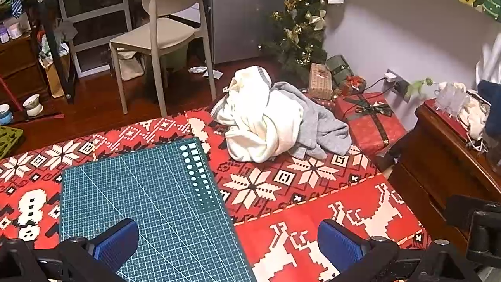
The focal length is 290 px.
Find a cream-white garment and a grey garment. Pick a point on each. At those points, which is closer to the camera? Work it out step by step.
Cream-white garment: at (263, 119), depth ≈ 51.6 cm
Grey garment: at (323, 133), depth ≈ 59.3 cm
Depths: 51.6 < 59.3
Closer to the camera: cream-white garment
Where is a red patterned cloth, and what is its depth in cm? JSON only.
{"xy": [21, 185], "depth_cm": 50.6}
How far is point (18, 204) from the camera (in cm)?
47.1
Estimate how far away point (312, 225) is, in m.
0.46
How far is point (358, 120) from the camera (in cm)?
113.0
